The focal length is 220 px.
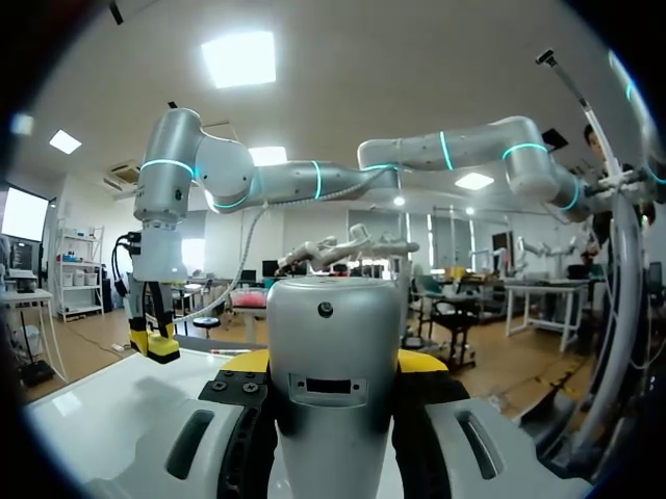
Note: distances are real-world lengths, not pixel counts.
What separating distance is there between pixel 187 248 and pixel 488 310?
20.842ft

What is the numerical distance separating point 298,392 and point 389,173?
0.519 metres

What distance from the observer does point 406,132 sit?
2.335 metres

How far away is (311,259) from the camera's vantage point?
1535mm

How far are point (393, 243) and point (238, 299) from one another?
4.327 ft

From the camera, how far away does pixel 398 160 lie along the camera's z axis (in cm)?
47.8

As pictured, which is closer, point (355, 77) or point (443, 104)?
point (355, 77)

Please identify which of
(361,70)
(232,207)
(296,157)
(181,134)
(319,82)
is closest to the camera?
(181,134)

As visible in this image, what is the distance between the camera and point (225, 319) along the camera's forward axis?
11.144 feet

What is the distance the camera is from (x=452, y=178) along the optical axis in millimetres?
3475

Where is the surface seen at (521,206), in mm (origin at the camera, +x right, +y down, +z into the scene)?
(4597, -1268, 3974)

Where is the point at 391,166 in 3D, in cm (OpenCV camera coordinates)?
(13.0, -21.8, 49.0)

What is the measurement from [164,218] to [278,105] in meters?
2.259

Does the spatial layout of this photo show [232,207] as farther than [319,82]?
No

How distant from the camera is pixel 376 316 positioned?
2.76 inches

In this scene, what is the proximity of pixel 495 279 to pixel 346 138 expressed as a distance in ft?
11.704

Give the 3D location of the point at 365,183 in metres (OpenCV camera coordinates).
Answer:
(0.064, -0.170, 0.486)

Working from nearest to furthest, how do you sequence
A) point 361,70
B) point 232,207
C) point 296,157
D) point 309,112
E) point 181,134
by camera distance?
point 181,134 < point 232,207 < point 361,70 < point 309,112 < point 296,157

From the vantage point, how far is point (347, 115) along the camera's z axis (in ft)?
6.890

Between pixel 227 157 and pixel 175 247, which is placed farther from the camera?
pixel 227 157

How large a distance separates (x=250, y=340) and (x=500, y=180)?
4.640 metres

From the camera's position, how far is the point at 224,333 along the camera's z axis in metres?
2.719

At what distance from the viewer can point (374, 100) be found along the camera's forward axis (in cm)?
180.8
